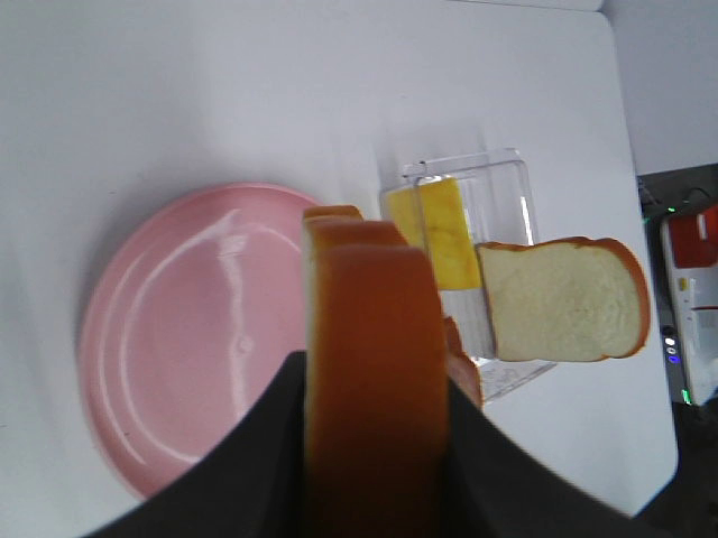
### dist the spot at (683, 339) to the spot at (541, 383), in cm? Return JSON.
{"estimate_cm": 151.8}

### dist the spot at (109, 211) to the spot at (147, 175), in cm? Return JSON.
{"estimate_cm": 3.2}

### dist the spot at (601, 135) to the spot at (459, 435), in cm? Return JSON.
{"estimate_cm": 64.4}

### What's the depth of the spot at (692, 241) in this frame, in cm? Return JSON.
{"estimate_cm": 171.4}

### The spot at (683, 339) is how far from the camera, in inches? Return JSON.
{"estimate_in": 70.7}

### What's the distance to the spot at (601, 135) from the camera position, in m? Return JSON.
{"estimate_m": 0.647}

